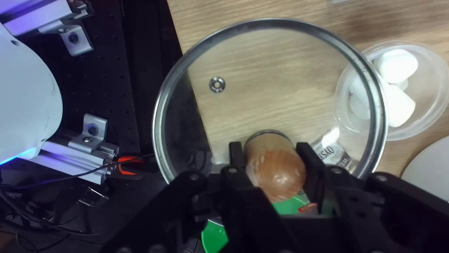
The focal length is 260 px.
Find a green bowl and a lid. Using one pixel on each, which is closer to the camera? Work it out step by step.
Green bowl: at (214, 237), depth ≈ 36.2 cm
Lid: at (250, 83), depth ≈ 32.7 cm
Compare the depths: 32.7 < 36.2
Answer: lid
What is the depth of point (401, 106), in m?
0.248
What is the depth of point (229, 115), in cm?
34.5
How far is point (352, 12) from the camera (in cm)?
28.5
